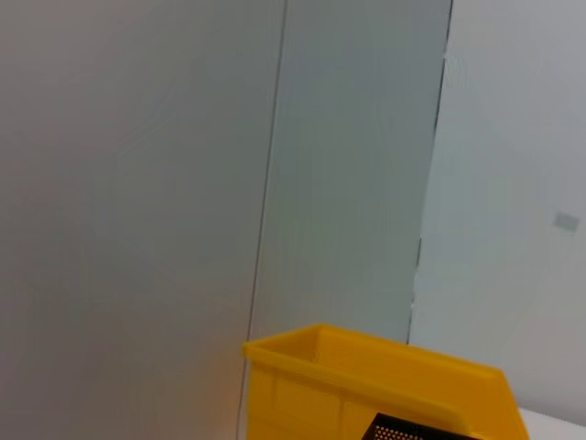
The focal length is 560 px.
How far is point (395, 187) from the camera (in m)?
0.79
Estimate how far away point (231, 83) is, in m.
0.50
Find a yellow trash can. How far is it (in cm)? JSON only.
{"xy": [326, 382], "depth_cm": 43.4}
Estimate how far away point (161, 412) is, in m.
0.47
